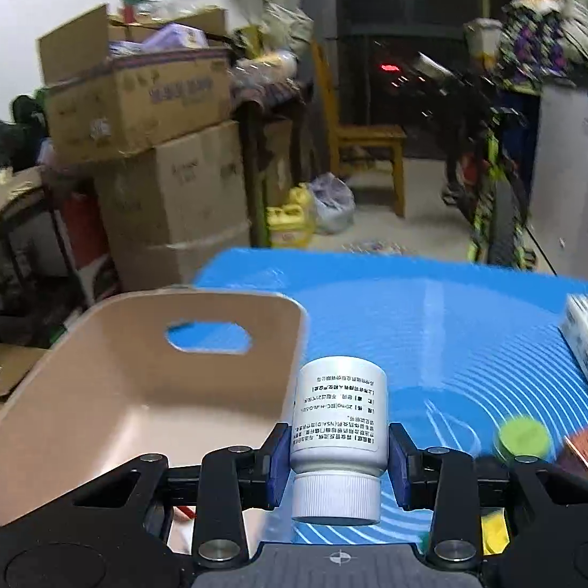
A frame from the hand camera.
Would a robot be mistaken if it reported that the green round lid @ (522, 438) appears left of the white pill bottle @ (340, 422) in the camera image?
yes
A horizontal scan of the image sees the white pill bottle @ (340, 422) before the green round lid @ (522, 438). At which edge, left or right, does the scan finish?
right
